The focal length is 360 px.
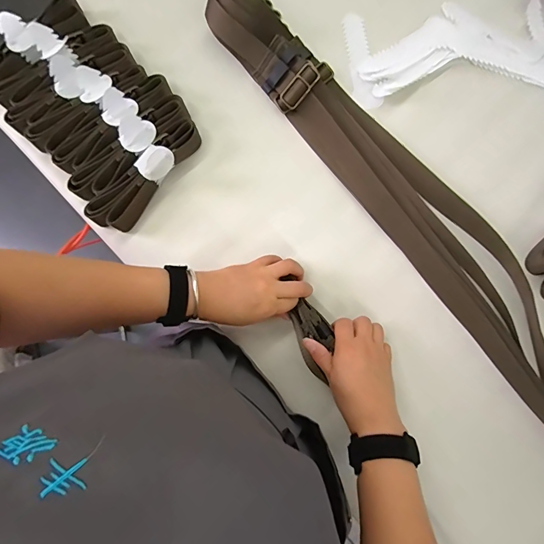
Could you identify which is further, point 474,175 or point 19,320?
point 474,175

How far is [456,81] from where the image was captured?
1.828 ft

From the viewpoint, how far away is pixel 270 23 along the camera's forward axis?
1.763ft

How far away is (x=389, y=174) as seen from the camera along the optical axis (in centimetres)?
53.6

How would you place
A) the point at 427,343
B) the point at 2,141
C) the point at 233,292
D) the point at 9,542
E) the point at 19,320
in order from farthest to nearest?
the point at 2,141, the point at 427,343, the point at 233,292, the point at 19,320, the point at 9,542

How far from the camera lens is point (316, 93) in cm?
54.0

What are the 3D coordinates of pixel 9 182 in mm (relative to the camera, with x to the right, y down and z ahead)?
(-1230, -420, 1743)

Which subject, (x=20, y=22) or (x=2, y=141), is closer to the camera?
(x=20, y=22)

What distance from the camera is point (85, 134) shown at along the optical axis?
1.688 feet

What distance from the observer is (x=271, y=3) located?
59.8 centimetres

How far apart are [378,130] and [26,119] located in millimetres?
517

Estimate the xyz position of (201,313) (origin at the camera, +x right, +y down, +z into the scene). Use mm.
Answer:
(-79, 46, 416)

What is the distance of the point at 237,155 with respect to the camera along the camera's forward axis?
1.795ft

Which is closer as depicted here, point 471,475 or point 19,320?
point 19,320

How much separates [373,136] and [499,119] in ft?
0.66

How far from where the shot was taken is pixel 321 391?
471 mm

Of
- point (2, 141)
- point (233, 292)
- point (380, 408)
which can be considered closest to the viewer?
point (380, 408)

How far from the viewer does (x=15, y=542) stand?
135 mm

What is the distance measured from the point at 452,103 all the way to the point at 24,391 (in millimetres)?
638

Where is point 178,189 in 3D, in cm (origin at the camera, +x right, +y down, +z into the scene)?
(-13.7, -12.2, 53.9)

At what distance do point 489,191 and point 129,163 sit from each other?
52.6cm

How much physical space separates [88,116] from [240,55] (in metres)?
0.24
